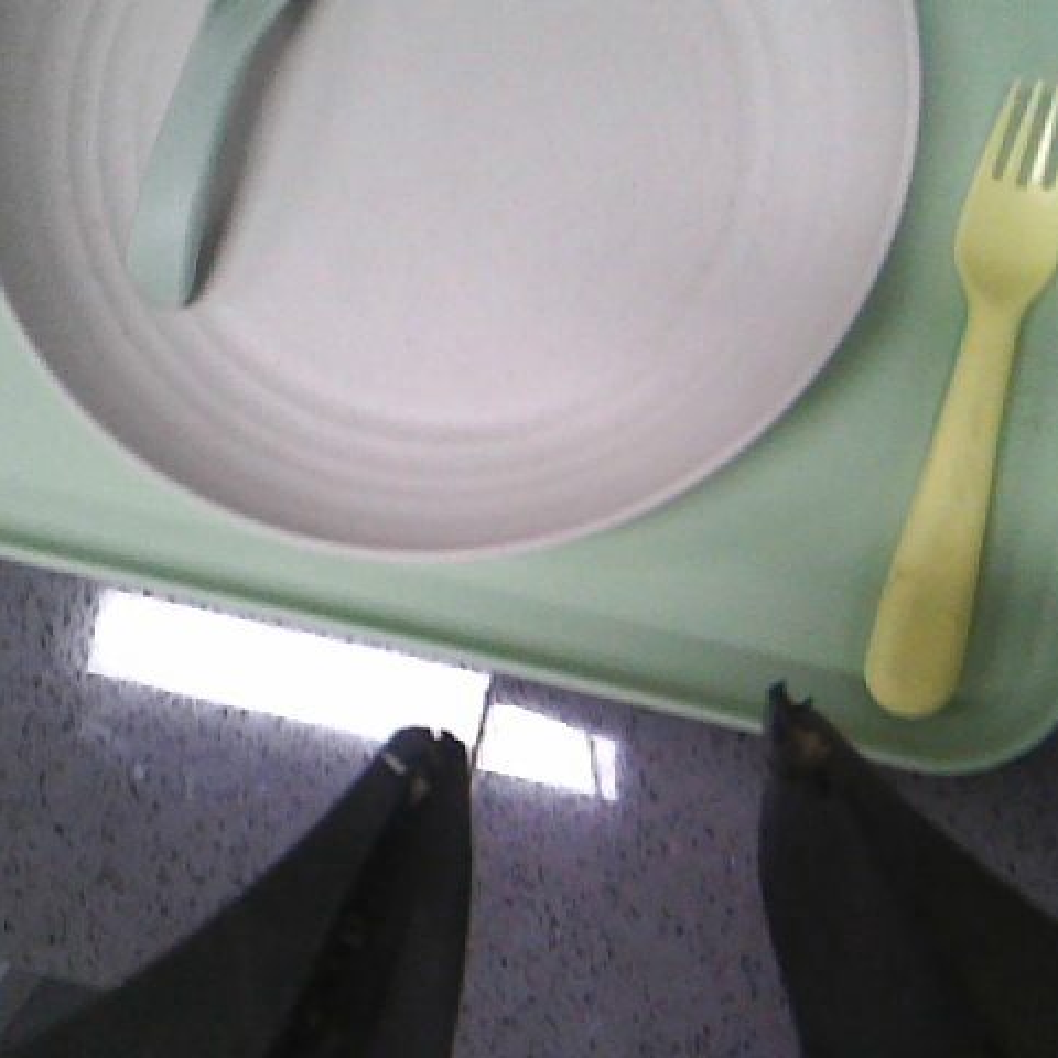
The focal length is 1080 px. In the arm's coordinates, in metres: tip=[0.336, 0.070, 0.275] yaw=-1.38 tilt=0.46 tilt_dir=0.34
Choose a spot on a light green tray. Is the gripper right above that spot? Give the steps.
Light green tray: pixel (737, 589)
Spot straight below the gripper: (660, 691)
Error right in the image ≈ 0.020 m
Error up in the image ≈ 0.025 m
Image right, in the arm's axes = (cos(yaw), sin(yaw)) = (cos(-1.38), sin(-1.38)) = (0.190, -0.982)
Image up, in the arm's axes = (-sin(yaw), cos(yaw)) = (0.982, 0.190)
Move = error right * image right + error up * image up = 0.020 * (0.190, -0.982) + 0.025 * (0.982, 0.190) = (0.028, -0.015) m
New position = tip + move = (0.336, 0.070) + (0.028, -0.015) = (0.364, 0.055) m
Length of the move = sqrt(0.028^2 + (-0.015)^2) = 0.032 m
Lined up (within 0.02 m)? 0.032 >= 0.02, so no
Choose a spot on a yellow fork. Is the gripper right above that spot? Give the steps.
Yellow fork: pixel (1021, 192)
Spot straight below the gripper: (660, 691)
Error right in the image ≈ 0.094 m
Error up in the image ≈ 0.122 m
Image right, in the arm's axes = (cos(yaw), sin(yaw)) = (cos(-1.38), sin(-1.38)) = (0.190, -0.982)
Image up, in the arm's axes = (-sin(yaw), cos(yaw)) = (0.982, 0.190)
Move = error right * image right + error up * image up = 0.094 * (0.190, -0.982) + 0.122 * (0.982, 0.190) = (0.138, -0.069) m
New position = tip + move = (0.336, 0.070) + (0.138, -0.069) = (0.474, 0.001) m
Length of the move = sqrt(0.138^2 + (-0.069)^2) = 0.154 m
Lined up (within 0.02 m)? 0.154 >= 0.02, so no
